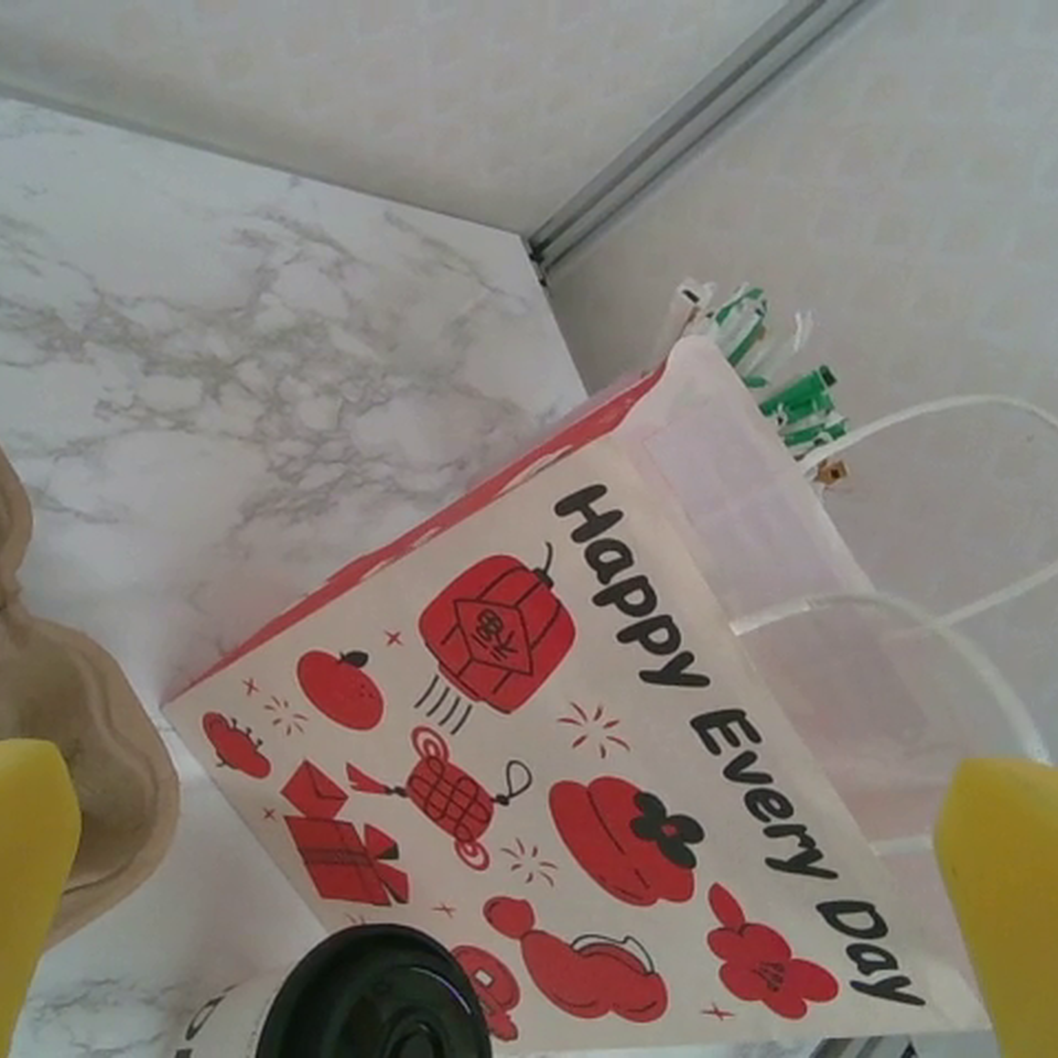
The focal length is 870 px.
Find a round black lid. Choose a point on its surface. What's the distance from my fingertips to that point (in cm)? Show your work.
Where the fingertips would meet: at (508, 794), depth ≈ 9.5 cm
Round black lid: at (378, 990), depth ≈ 27.9 cm
Forward = object depth - fingertip depth = 27.9 - 9.5 = 18.4 cm
Right of the fingertips ≈ -4.0 cm
Down from the fingertips ≈ 12.2 cm
Distance = sqrt(forward^2 + right^2 + down^2) = sqrt(18.4^2 + (-4.0)^2 + 12.2^2) = 22.4 cm
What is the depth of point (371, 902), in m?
0.379
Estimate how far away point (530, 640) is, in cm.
27.3
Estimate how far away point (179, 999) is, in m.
0.348
